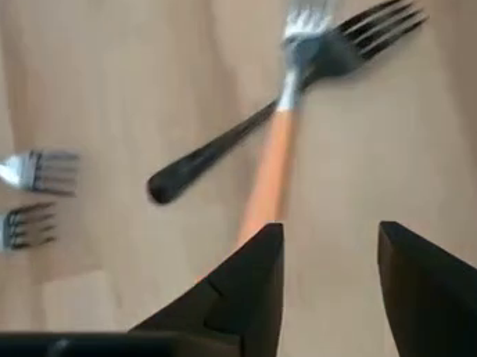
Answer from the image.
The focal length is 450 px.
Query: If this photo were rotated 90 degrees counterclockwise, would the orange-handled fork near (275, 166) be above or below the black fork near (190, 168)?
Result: above
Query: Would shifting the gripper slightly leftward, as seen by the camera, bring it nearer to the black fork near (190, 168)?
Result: yes
